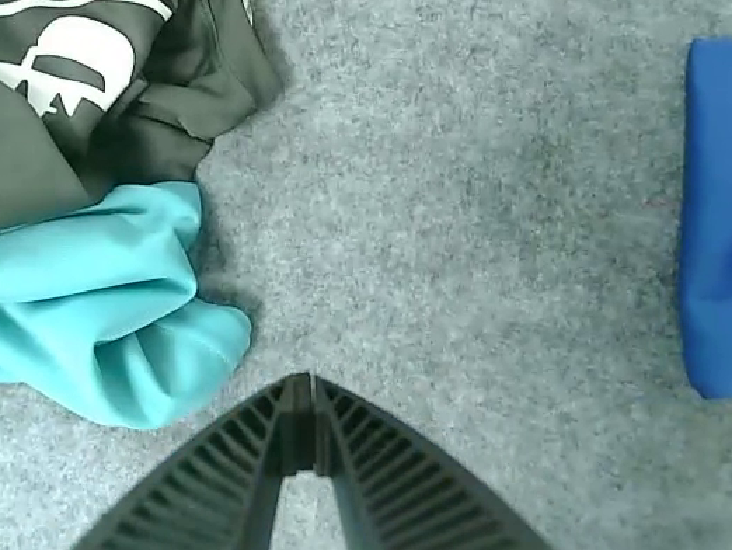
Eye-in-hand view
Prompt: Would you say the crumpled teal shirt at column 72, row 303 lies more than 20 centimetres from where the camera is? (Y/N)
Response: Y

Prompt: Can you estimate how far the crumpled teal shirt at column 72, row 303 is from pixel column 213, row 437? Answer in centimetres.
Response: 16.2

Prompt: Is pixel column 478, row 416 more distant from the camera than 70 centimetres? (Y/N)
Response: N

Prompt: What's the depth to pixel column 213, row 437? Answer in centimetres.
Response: 10.7

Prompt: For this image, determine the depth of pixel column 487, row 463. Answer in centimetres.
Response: 27.4

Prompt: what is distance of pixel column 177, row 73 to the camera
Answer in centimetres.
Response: 27.6

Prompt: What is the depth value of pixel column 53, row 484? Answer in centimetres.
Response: 28.6

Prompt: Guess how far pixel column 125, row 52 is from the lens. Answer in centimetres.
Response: 25.2

